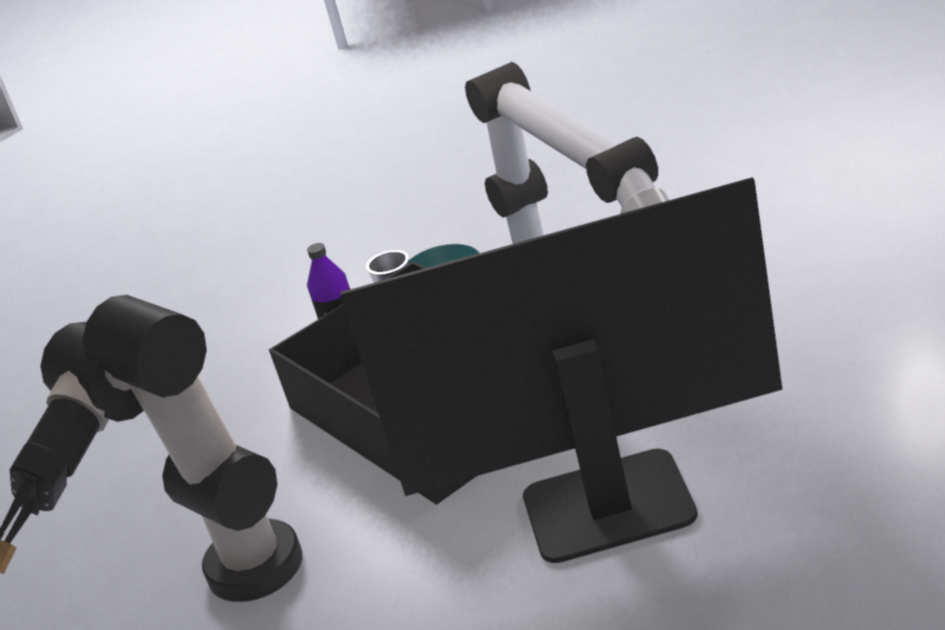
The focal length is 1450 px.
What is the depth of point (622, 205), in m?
2.12
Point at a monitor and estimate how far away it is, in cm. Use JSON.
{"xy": [575, 359], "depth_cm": 183.4}
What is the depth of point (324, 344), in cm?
237.7
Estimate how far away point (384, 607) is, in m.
1.94
